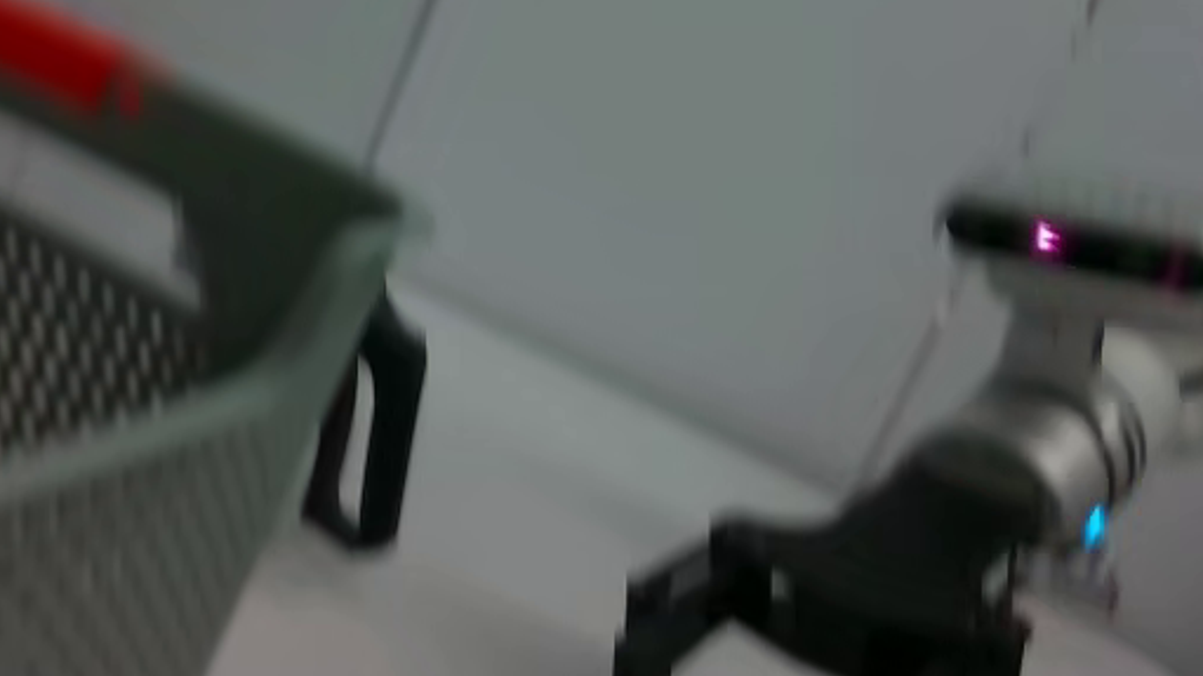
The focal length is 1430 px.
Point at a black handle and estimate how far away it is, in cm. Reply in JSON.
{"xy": [394, 352], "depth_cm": 54.3}
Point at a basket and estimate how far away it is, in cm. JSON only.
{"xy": [48, 415], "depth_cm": 46.1}
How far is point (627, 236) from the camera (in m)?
0.953
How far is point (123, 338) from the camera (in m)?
0.447
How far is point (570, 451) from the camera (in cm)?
75.9
